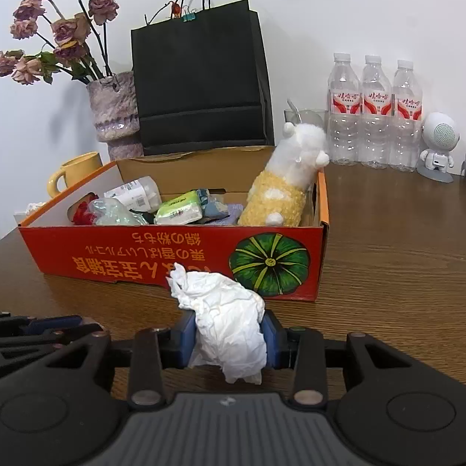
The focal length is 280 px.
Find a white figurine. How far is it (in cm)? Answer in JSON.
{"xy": [276, 200], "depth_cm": 24.7}
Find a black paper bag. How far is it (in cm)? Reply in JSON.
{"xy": [202, 79], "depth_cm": 43.0}
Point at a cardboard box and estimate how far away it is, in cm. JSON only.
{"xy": [280, 262], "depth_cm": 19.8}
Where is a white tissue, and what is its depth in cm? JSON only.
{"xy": [228, 312], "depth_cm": 13.2}
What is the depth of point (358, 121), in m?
0.441
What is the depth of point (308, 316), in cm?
20.7
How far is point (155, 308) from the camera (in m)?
0.233
